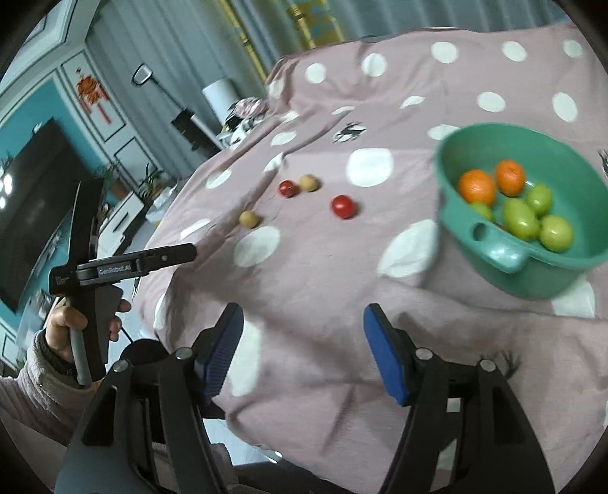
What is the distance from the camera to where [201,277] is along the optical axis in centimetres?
29.4

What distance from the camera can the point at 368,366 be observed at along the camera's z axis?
127 mm

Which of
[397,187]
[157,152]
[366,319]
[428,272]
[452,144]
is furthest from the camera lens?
[157,152]

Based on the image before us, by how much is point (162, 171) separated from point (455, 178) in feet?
8.902

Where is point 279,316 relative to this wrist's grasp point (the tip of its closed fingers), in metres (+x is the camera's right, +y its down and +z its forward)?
(-0.026, 0.029, 0.087)

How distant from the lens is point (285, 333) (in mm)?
169

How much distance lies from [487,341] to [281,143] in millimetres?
556

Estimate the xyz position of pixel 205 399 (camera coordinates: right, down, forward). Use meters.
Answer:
(-0.034, 0.051, 0.062)

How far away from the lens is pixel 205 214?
1.430ft

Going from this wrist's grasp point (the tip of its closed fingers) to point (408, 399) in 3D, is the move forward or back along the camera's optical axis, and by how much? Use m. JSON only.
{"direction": "back", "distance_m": 0.069}

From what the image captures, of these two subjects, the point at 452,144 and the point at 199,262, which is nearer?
the point at 452,144

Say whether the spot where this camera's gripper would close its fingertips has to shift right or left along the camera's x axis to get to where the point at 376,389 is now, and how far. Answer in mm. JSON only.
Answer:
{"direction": "right", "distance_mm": 47}

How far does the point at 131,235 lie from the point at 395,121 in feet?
7.468

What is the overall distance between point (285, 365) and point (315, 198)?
9.55 inches

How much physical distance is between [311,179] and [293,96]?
50.0 cm

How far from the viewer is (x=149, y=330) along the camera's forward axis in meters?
0.311

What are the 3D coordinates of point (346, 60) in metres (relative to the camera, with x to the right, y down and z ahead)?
(0.114, -0.524, 0.490)

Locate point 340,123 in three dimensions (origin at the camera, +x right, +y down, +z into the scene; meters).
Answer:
(0.083, -0.297, 0.494)

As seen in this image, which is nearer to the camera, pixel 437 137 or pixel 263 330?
pixel 263 330

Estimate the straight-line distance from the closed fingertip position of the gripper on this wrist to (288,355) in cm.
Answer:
4.4

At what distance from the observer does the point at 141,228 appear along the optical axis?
6.000ft

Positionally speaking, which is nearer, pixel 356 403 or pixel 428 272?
pixel 356 403

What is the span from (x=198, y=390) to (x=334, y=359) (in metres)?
0.098

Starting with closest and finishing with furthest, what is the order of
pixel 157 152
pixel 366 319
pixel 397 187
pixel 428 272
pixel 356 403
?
1. pixel 366 319
2. pixel 356 403
3. pixel 428 272
4. pixel 397 187
5. pixel 157 152

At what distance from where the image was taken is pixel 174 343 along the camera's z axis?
252 mm

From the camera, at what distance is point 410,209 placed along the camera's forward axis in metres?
0.226

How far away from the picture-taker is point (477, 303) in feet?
0.477
